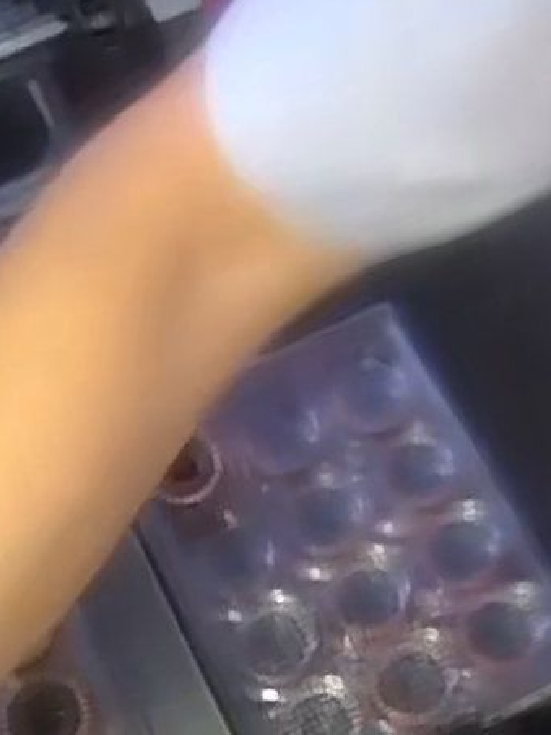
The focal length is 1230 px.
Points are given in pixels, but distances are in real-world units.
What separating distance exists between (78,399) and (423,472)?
293mm

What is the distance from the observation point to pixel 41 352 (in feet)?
1.004

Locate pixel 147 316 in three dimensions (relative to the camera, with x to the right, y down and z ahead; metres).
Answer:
(-0.031, -0.012, 0.313)

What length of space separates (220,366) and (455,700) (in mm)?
269

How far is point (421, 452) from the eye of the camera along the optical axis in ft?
1.893

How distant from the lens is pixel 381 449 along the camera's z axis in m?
0.588

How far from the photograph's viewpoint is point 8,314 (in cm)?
30.9

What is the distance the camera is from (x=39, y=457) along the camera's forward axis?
1.005ft

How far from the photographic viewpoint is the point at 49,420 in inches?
12.05

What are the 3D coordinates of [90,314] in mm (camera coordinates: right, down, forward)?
(-45, -12, 311)

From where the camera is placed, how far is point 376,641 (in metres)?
0.550

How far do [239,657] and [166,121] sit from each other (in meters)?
0.304

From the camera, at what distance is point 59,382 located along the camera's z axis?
1.005 ft

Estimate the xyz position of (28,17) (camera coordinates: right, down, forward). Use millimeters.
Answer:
(-131, -183, 706)

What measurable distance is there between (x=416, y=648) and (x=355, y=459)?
0.096m

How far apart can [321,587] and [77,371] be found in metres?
0.289

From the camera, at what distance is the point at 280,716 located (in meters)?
0.546
